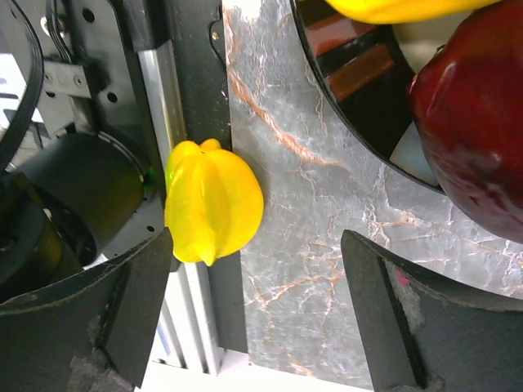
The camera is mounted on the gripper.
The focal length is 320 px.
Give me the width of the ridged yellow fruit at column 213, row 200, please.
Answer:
5.9 centimetres
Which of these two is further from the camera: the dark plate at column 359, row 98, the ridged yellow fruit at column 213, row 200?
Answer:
The ridged yellow fruit
